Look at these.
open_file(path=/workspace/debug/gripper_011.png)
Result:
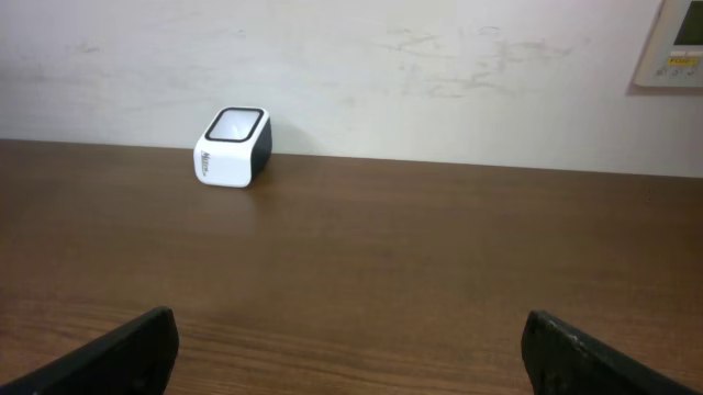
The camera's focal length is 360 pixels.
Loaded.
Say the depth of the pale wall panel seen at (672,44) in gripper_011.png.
roughly 19.0 in

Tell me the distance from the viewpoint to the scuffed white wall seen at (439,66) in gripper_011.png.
roughly 21.5 in

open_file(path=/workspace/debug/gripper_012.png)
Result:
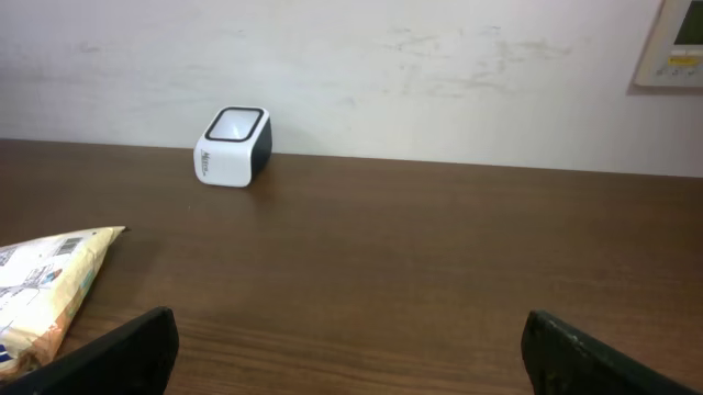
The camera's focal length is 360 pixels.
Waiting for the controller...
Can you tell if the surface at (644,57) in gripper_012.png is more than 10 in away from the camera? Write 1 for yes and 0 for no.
1

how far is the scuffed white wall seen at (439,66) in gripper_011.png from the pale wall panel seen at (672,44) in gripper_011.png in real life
roughly 12.2 in

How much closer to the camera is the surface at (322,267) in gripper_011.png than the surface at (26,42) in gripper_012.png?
9.6 in

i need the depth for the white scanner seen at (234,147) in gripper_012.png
roughly 20.2 in

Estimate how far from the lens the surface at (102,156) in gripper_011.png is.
roughly 25.2 in

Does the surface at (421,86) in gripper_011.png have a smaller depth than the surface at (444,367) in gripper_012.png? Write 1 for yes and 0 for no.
0

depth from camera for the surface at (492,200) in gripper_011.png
roughly 19.9 in

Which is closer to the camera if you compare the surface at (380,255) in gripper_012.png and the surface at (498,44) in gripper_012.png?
the surface at (380,255) in gripper_012.png

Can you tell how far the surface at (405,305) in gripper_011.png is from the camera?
roughly 13.0 in

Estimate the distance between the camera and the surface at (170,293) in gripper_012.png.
roughly 13.5 in

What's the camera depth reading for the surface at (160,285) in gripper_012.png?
roughly 13.9 in

